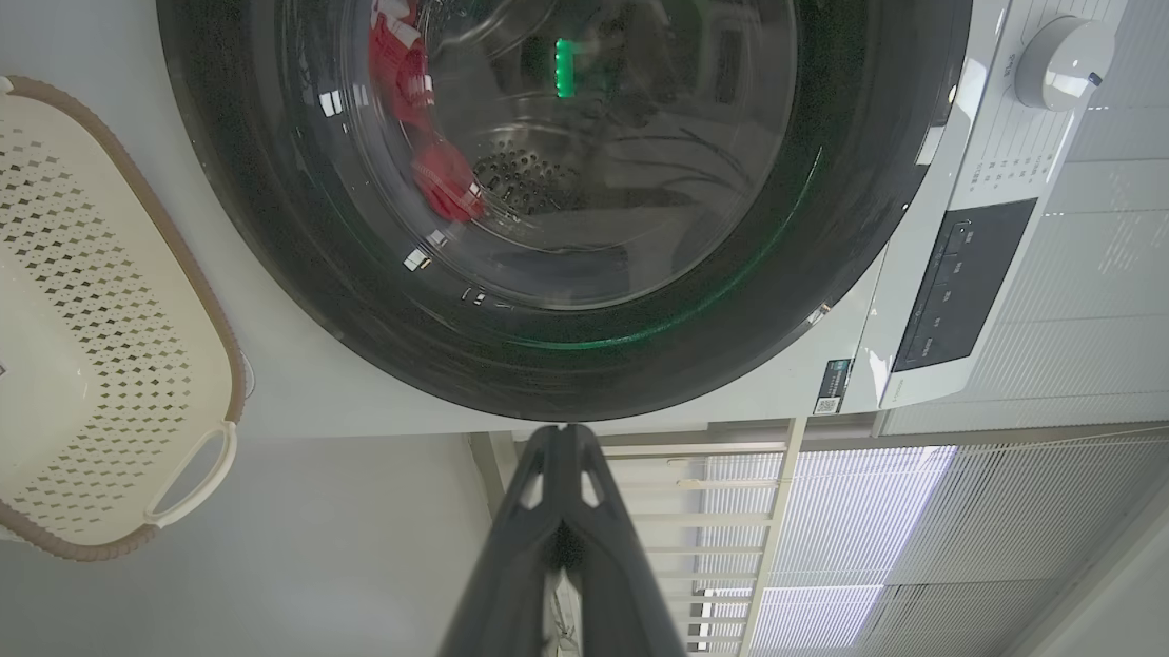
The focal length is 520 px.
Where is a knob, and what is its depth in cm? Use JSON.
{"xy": [1062, 61], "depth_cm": 31.8}
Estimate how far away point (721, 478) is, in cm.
179.9
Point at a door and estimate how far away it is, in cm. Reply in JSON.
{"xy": [308, 294], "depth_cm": 41.0}
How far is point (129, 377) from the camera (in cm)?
47.9
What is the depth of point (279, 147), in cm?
37.5
